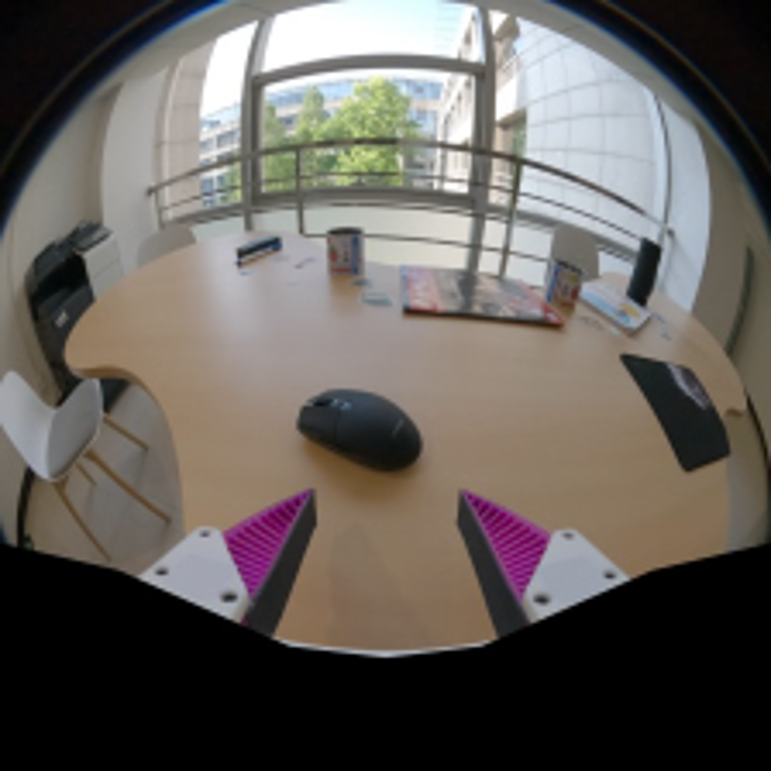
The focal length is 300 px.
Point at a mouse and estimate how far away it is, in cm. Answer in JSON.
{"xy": [363, 428], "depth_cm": 23.7}
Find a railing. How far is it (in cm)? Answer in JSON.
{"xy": [504, 197], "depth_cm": 145.5}
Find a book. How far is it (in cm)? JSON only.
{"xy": [425, 290], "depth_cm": 49.3}
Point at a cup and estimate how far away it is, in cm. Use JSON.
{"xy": [342, 246], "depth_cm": 51.2}
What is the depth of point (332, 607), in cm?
15.6
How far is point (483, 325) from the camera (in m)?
0.428
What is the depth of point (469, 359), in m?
0.361
